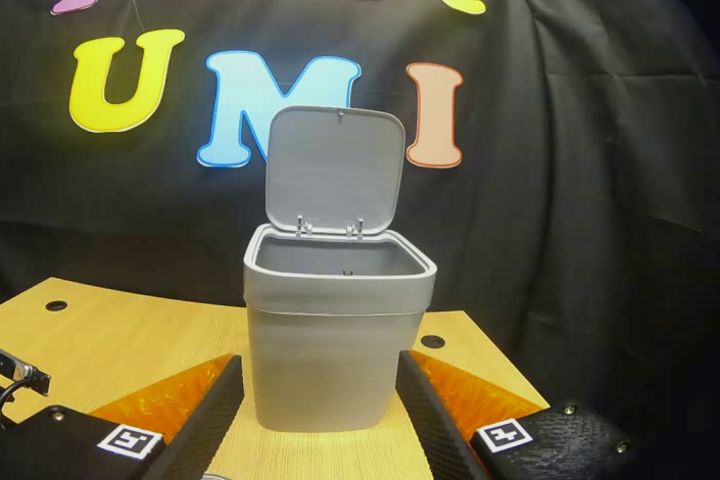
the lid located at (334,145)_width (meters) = 0.191
